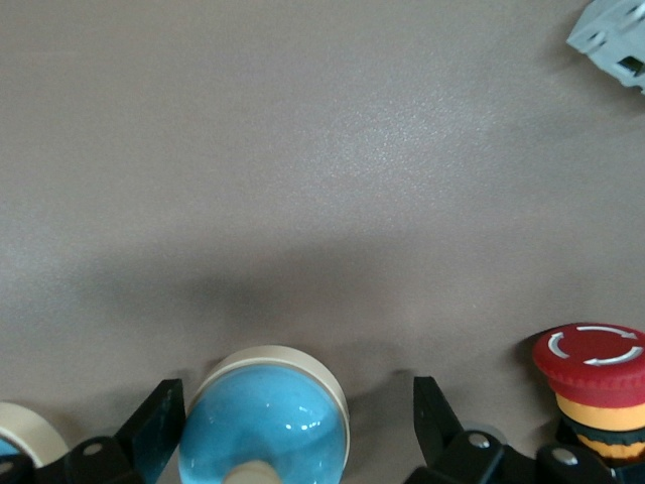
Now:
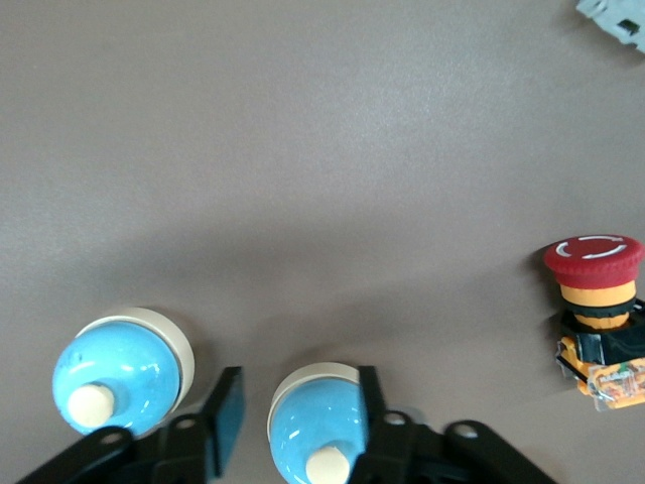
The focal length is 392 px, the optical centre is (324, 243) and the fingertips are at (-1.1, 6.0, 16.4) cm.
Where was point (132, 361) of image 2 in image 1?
out of view
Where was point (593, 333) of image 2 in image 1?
[602, 462]
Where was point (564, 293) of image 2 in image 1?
[561, 405]
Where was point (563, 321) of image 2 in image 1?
[559, 436]
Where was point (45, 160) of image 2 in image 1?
out of view
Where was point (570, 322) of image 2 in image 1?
[568, 439]
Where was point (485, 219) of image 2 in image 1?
[457, 298]
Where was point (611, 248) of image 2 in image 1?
[622, 351]
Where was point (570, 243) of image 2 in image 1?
[567, 335]
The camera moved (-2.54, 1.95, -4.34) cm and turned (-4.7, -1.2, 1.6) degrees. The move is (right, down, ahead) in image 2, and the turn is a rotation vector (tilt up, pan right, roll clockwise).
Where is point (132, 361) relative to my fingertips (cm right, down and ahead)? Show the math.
Same point in image 1: out of view, so can't triangulate
Depth by eye ≈ 18.1 cm
Right of the camera = (x - centre x) * depth / focal length = (132 - 324) * 18.1 / 392 = -8.9 cm
Down from the camera = (y - centre y) * depth / focal length = (361 - 243) * 18.1 / 392 = 5.4 cm
From the fingertips = (right, down, depth) - fingertips = (-8.9, 5.4, 18.1) - (-1.1, 6.0, 16.4) = (-7.8, -0.6, 1.7) cm
Is that point where the fingertips would close? no
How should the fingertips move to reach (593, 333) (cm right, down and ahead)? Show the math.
Same point in image 1: (602, 462)
Lens distortion: small
With the camera's turn undone = (602, 462) rotated by (4.7, 1.2, -1.6) degrees = (608, 417)
Parallax in y = 417 - 333 = 84 px
Pixels from centre = 417 - 243 = 174 px
Depth = (focal length * move down - pixels from centre * move ahead) / parallax = (392 * 1.95 - 174 * (-4.34)) / 84 = (764.4 - (-755.16)) / 84 = 1519.56 / 84 = 18.1 cm
Right of the camera ≈ 12.6 cm
Down from the camera ≈ 4.2 cm
From the fingertips = (right, down, depth) - fingertips = (12.6, 4.2, 18.1) - (-1.1, 6.0, 16.4) = (13.7, -1.8, 1.7) cm
Is that point where the fingertips would close? no
